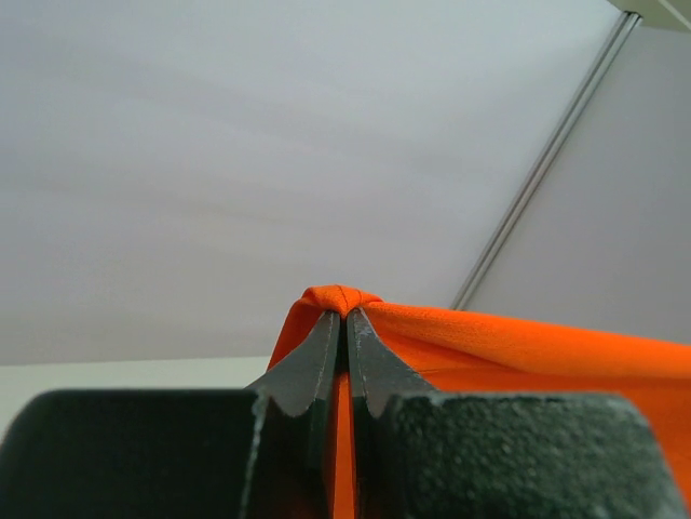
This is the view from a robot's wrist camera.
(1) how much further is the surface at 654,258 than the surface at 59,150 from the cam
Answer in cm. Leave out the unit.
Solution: 21.8
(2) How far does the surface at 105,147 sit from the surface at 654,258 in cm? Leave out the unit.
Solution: 95.9
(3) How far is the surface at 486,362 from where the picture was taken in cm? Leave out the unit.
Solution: 18.3
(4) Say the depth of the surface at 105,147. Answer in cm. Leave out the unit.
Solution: 58.1
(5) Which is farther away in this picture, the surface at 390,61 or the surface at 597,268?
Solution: surface at 597,268
